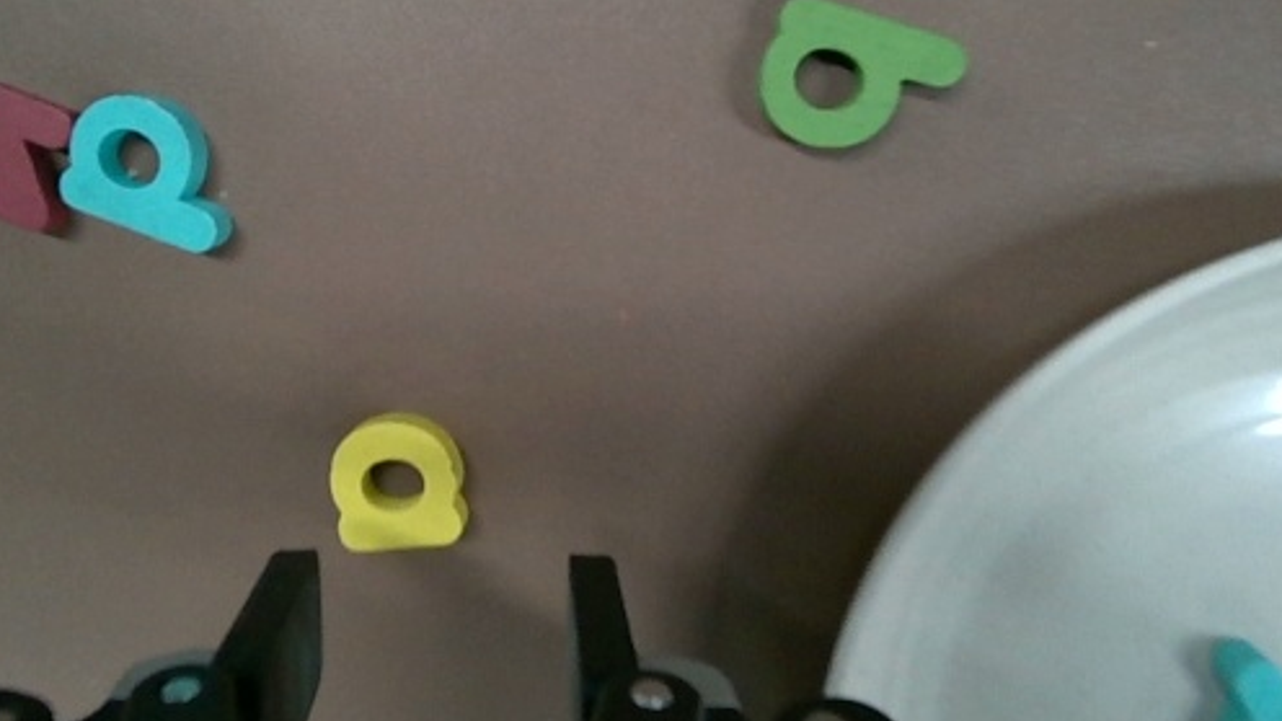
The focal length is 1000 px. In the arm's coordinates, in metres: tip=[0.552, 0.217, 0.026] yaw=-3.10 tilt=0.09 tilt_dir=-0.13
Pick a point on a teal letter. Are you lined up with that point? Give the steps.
Teal letter: pixel (148, 174)
Spot straight below the gripper: (471, 537)
Error right in the picture ≈ -0.061 m
Error up in the picture ≈ 0.072 m
Picture right, in the arm's axes = (cos(yaw), sin(yaw)) = (cos(-3.10), sin(-3.10)) = (-0.999, -0.042)
Picture up, in the arm's axes = (-sin(yaw), cos(yaw)) = (0.042, -0.999)
Move = error right × picture right + error up × picture up = -0.061 × (-0.999, -0.042) + 0.072 × (0.042, -0.999) = (0.064, -0.069) m
Target = tip + move = (0.552, 0.217) + (0.064, -0.069) = (0.616, 0.148) m
Distance to move = √(0.064² + (-0.069)²) = 0.094 m
Lined up (within 0.02 m)? 0.094 ≥ 0.02, so no
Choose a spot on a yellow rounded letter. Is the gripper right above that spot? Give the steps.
Yellow rounded letter: pixel (399, 481)
Spot straight below the gripper: (471, 537)
Error right in the picture ≈ -0.014 m
Error up in the picture ≈ 0.011 m
Picture right, in the arm's axes = (cos(yaw), sin(yaw)) = (cos(-3.10), sin(-3.10)) = (-0.999, -0.042)
Picture up, in the arm's axes = (-sin(yaw), cos(yaw)) = (0.042, -0.999)
Move = error right × picture right + error up × picture up = -0.014 × (-0.999, -0.042) + 0.011 × (0.042, -0.999) = (0.014, -0.010) m
Target = tip + move = (0.552, 0.217) + (0.014, -0.010) = (0.566, 0.207) m
Distance to move = √(0.014² + (-0.010)²) = 0.017 m
Lined up (within 0.02 m)? 0.017 < 0.02, so yes
